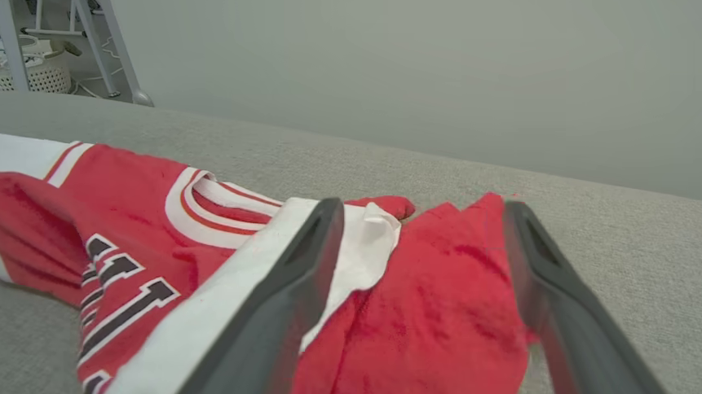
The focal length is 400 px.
farther one between the spot at (294, 179) and the spot at (136, 377): the spot at (294, 179)
the spot at (686, 9) to the spot at (402, 113) dist: 36.7 cm
further back: the spot at (402, 113) or the spot at (169, 90): the spot at (169, 90)
depth reading for the spot at (518, 182): 33.4 cm
sensor-to-spot at (686, 9) distance: 36.8 cm
the spot at (145, 62) z distance from camera: 76.9 cm
